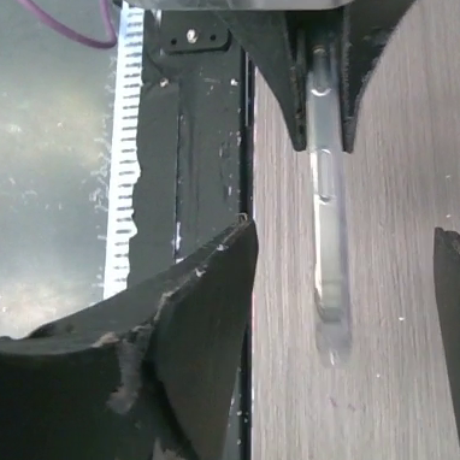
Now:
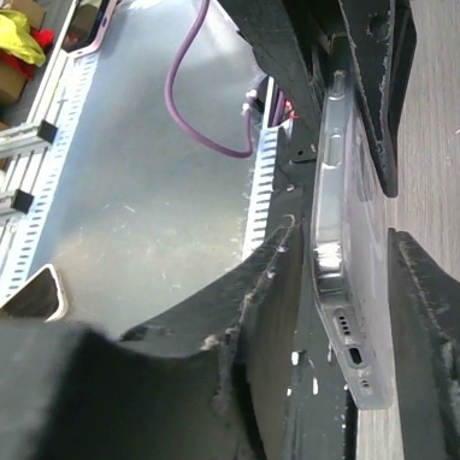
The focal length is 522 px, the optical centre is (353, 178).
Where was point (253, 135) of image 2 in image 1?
[112, 16]
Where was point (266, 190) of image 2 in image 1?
[134, 83]
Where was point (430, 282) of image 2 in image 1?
on the gripper
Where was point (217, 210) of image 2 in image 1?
[73, 105]
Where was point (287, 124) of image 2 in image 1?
[154, 6]
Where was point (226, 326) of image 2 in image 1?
on the gripper
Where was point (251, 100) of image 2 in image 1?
out of view
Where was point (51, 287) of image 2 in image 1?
out of view
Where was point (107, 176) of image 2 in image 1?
out of view
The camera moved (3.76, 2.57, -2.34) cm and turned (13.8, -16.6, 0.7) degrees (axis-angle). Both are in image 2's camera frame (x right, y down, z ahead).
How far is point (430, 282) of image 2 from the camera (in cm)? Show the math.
In image 1: it moves with the camera, so can't triangulate
Depth ≈ 10.0 cm
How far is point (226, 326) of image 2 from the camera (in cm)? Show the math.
In image 1: it moves with the camera, so can't triangulate
Depth ≈ 7.7 cm
